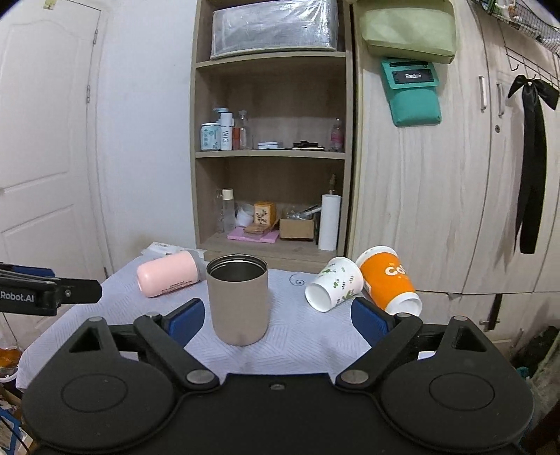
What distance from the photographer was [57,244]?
3.277 ft

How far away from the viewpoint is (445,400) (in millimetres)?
41

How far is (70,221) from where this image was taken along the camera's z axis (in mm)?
1078

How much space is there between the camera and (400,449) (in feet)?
0.107

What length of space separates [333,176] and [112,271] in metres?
1.439

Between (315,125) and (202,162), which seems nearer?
(202,162)

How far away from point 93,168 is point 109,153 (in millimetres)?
134

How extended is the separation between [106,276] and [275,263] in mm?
1237

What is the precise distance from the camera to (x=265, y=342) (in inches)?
12.99

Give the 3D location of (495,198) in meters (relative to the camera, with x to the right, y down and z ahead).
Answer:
(0.614, -0.124, 0.539)

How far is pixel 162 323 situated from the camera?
9.7 cm

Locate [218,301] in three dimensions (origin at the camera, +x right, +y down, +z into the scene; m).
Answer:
(-0.070, 0.071, 0.299)

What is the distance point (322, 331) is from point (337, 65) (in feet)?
2.415

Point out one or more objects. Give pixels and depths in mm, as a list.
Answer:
- orange paper cup (389,285): 369 mm
- white floral paper cup (334,289): 381 mm

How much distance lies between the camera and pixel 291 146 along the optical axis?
95.4 centimetres

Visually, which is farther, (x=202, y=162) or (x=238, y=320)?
(x=202, y=162)

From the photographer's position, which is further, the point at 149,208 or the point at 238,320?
the point at 149,208

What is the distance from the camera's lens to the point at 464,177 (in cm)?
54.9
